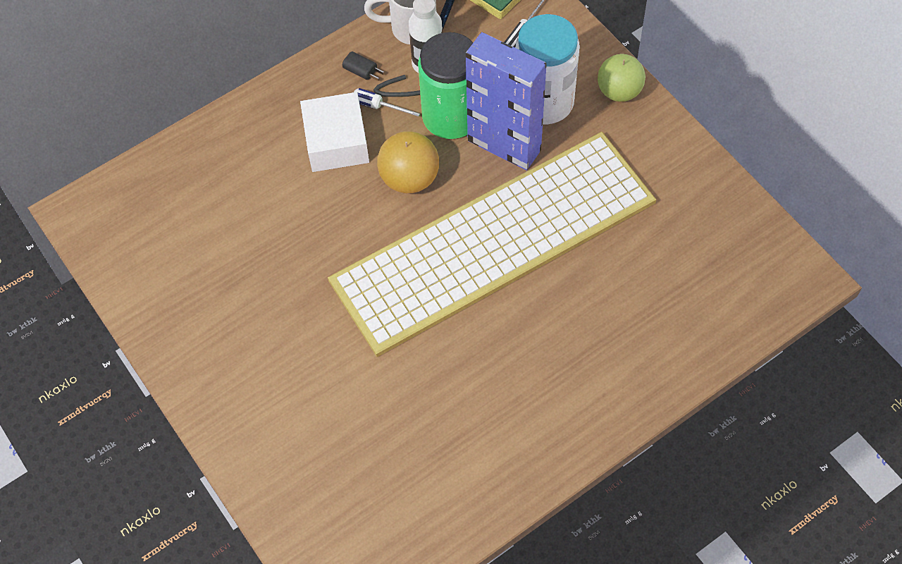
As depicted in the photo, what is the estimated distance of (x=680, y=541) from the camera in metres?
2.275

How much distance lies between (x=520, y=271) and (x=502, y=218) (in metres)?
0.082

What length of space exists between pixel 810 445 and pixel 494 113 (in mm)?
994

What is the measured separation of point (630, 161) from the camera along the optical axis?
1811 millimetres

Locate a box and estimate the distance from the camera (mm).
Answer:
(504, 100), 1694 mm

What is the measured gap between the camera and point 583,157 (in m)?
1.795

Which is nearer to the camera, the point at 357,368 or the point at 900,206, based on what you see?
the point at 357,368

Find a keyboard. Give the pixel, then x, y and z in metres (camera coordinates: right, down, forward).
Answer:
(490, 242), at (0.052, -0.052, 1.737)

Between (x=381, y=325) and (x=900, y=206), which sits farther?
(x=900, y=206)

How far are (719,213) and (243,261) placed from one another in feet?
2.105

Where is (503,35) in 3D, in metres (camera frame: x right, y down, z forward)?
(0.077, -0.359, 1.916)

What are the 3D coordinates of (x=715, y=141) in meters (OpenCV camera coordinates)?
(0.367, -0.195, 1.822)

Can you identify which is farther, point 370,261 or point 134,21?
point 134,21

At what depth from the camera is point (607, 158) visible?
70.62 inches

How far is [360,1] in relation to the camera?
2448mm

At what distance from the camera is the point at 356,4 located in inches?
96.36

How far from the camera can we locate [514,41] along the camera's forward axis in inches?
74.47

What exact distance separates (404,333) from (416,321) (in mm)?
22

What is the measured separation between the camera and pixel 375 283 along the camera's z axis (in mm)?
1714
